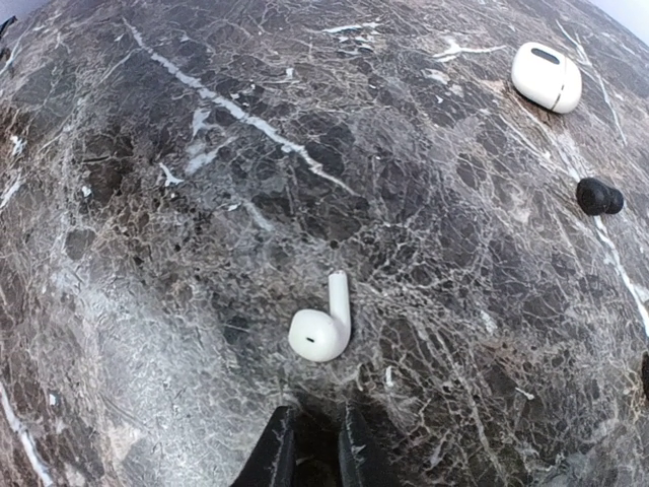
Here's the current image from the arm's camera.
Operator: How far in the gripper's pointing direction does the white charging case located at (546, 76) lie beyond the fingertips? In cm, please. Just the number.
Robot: 10.9
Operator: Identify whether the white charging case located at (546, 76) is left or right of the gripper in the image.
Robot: right
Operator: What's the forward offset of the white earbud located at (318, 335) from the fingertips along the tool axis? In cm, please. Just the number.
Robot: 1.7
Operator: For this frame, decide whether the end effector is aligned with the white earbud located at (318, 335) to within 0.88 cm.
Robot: No.
